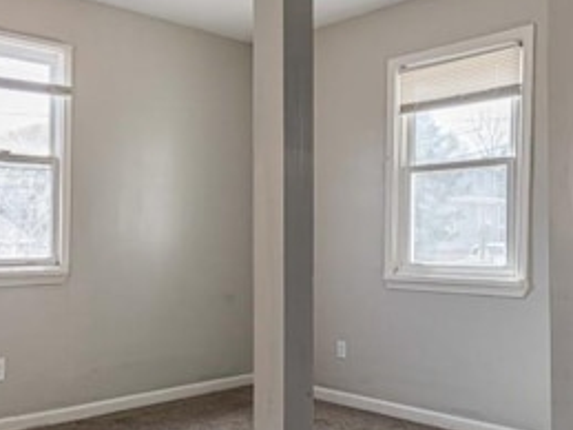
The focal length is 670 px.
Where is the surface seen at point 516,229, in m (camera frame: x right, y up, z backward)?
(1.32, -0.09, -4.08)

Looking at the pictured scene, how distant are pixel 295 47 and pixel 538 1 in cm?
243

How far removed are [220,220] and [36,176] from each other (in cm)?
159

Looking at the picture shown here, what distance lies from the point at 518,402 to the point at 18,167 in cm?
330

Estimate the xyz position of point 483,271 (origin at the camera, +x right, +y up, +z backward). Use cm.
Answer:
(118, -35, -422)

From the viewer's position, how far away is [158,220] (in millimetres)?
4868

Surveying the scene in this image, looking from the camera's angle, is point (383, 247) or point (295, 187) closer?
point (295, 187)

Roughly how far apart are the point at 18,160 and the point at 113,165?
0.70m

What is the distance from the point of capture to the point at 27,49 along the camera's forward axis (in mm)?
4137

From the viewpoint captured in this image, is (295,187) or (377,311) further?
(377,311)

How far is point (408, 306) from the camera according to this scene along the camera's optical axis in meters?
4.54

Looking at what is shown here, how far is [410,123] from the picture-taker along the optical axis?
15.1ft

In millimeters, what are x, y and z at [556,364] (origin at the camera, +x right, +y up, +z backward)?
(982, -555, -2577)

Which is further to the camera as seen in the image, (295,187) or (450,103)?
(450,103)

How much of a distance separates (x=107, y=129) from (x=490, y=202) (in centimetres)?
251

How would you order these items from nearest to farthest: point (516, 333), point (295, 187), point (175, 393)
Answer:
1. point (295, 187)
2. point (516, 333)
3. point (175, 393)

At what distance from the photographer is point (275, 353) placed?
2.09 metres

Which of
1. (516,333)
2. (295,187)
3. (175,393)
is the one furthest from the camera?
(175,393)

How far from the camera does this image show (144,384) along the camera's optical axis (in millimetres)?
4699

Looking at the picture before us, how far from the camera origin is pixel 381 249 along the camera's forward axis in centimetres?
468

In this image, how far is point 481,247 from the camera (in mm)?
4251

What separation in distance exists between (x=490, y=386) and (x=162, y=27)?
3.29 m

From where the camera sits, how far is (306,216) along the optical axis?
2.17m
